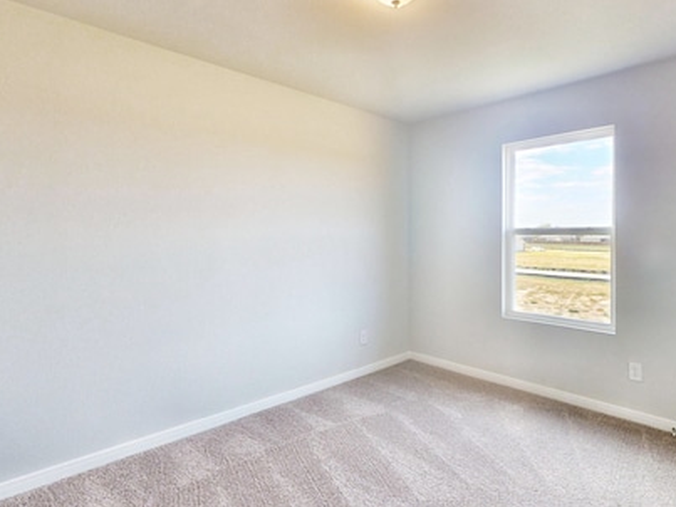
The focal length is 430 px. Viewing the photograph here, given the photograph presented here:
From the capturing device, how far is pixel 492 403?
307 cm

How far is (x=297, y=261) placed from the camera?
11.2 ft

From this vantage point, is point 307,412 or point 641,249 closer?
point 641,249

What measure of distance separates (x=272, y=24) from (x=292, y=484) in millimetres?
2400

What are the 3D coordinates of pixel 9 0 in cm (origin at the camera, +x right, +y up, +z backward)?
(-155, 123, -229)

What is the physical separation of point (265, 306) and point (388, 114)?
2.04m

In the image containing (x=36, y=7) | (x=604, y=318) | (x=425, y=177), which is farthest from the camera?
(x=425, y=177)

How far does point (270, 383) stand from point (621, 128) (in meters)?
3.06

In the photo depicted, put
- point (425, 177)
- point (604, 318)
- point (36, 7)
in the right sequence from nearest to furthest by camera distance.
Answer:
point (36, 7), point (604, 318), point (425, 177)

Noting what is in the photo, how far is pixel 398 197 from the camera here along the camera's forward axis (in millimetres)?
4094

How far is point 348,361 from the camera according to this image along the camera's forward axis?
3.78 meters

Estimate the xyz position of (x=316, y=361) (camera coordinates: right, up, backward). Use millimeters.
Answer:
(-142, -867, -3574)

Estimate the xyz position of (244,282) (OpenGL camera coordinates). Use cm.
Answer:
(-62, -20, -315)

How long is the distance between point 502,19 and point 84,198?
2417mm

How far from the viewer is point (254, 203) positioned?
3.17 metres

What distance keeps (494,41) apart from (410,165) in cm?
191

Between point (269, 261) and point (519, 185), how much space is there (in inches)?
81.6

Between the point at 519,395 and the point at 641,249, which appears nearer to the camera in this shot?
the point at 641,249

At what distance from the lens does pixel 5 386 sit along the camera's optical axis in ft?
7.82

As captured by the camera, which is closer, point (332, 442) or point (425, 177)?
point (332, 442)

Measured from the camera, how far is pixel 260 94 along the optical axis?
3.15 metres

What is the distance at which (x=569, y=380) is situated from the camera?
2981mm

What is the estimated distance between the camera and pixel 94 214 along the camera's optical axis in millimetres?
2581
